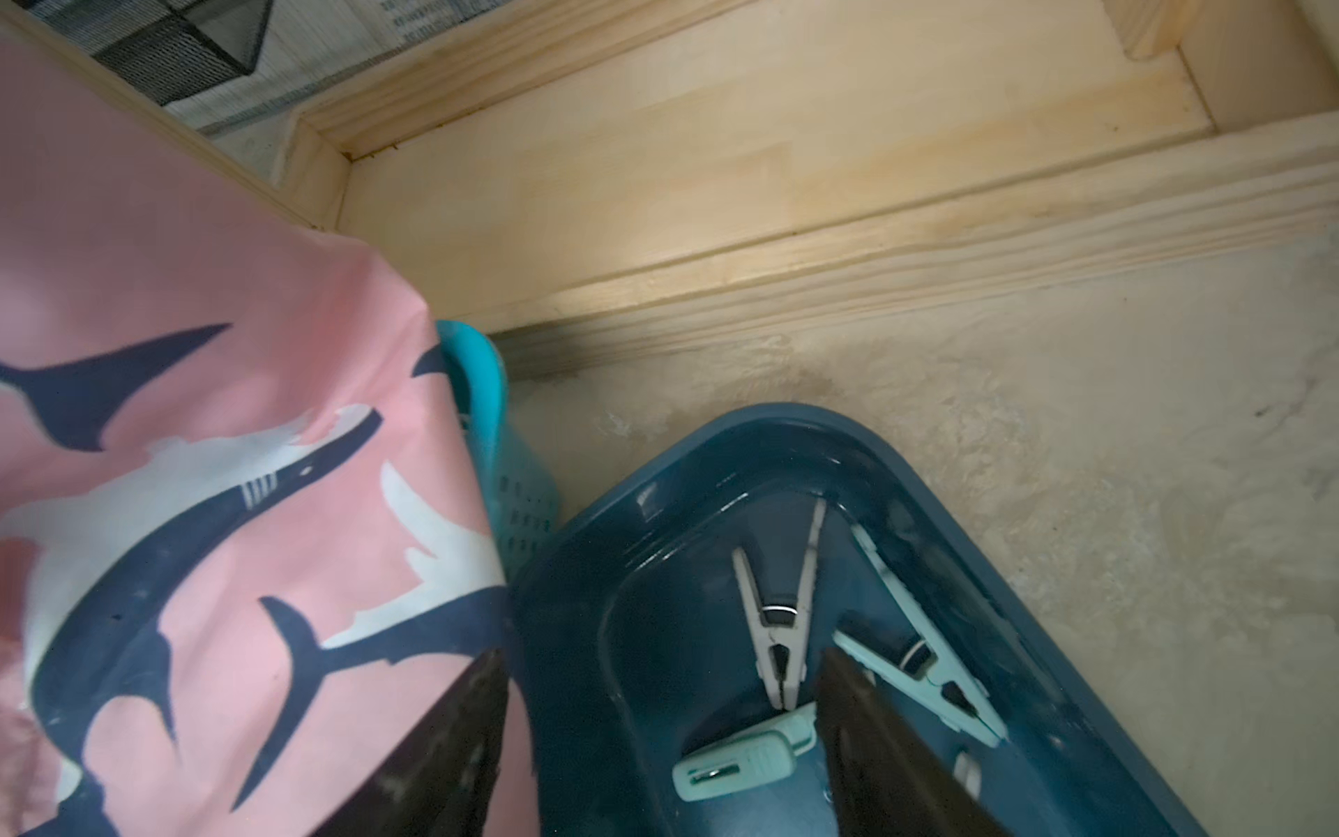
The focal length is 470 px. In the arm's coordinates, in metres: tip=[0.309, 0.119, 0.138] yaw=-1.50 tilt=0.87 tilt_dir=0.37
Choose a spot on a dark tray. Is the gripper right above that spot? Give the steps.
Dark tray: at (725, 434)
Spot straight below the gripper: (757, 643)
Gap right in the picture: about 0.001 m
Gap up in the picture: about 0.069 m
Picture right, in the arm's axes = (cos(yaw), sin(yaw)) = (cos(-1.50), sin(-1.50)) = (0.071, -0.997)
Picture up, in the arm's axes = (-sin(yaw), cos(yaw)) = (0.997, 0.071)
Move = gap right * picture right + gap up * picture up = 0.001 * (0.071, -0.997) + 0.069 * (0.997, 0.071) = (0.069, 0.004) m
Target = tip + move = (0.309, 0.119) + (0.069, 0.004) = (0.378, 0.123) m
Length of the move = sqrt(0.069^2 + 0.004^2) = 0.069 m
Lined up (within 0.02 m)? 0.069 >= 0.02, so no
